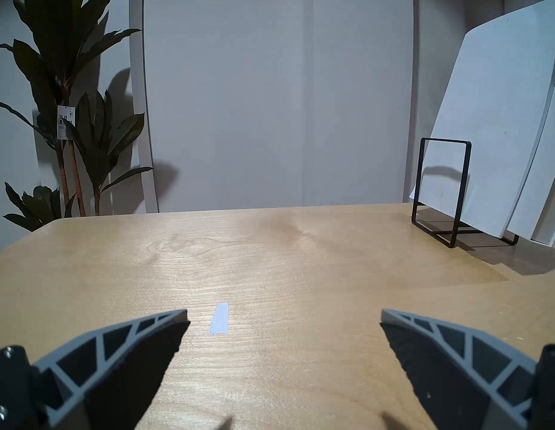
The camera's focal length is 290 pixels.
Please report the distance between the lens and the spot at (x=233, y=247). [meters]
It's 0.39 m away.
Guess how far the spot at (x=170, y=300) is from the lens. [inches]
10 in, roughly.
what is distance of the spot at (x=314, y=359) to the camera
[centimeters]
Its depth is about 19 cm.
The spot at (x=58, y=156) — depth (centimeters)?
The depth is 108 cm.
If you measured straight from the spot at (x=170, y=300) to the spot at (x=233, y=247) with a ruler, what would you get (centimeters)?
Around 13 cm, point to point.
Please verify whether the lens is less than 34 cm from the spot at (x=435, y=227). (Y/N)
N
